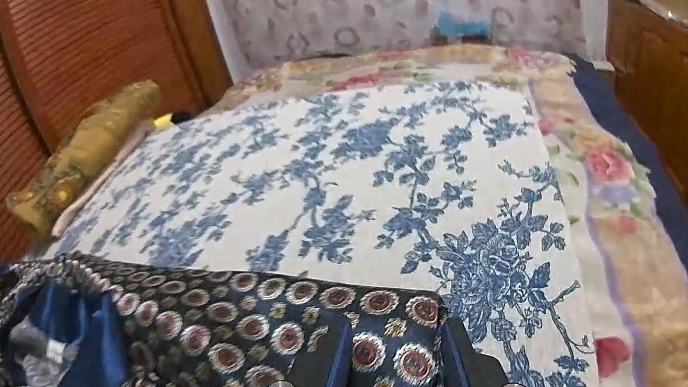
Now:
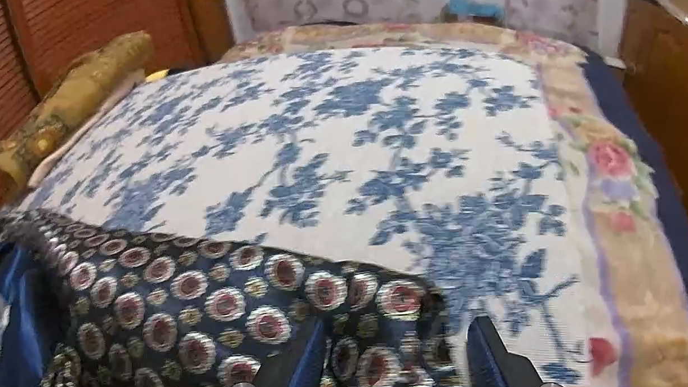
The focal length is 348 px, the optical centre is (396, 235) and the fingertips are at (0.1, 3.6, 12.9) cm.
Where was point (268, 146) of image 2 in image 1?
[295, 190]
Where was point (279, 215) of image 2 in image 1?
[316, 254]
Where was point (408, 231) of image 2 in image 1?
[431, 259]
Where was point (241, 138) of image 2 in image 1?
[267, 184]
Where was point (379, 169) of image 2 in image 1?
[400, 206]
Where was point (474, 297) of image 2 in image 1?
[493, 308]
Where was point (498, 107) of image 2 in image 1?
[498, 138]
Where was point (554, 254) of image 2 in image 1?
[557, 266]
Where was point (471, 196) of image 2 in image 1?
[482, 223]
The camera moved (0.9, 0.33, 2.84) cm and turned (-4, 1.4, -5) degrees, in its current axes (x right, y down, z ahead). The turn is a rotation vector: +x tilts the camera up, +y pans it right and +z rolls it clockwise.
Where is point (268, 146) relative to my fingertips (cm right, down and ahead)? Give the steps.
Same point in image 1: (295, 190)
Lens distortion: too large to triangulate
Depth ≈ 22.3 cm
Right of the camera ≈ -8.8 cm
Down from the camera ≈ -6.1 cm
Offset = (right, down, depth) - fingertips = (-8.8, -6.1, 22.3) - (0.1, 3.6, 12.9) = (-8.9, -9.7, 9.4) cm
Is that point where the fingertips would close? no
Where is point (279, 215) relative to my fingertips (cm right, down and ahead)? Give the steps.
Same point in image 1: (316, 254)
Lens distortion: too large to triangulate
Depth ≈ 17.8 cm
Right of the camera ≈ -6.2 cm
Down from the camera ≈ -1.0 cm
Offset = (right, down, depth) - fingertips = (-6.2, -1.0, 17.8) - (0.1, 3.6, 12.9) = (-6.3, -4.6, 4.9) cm
Is that point where the fingertips would close? no
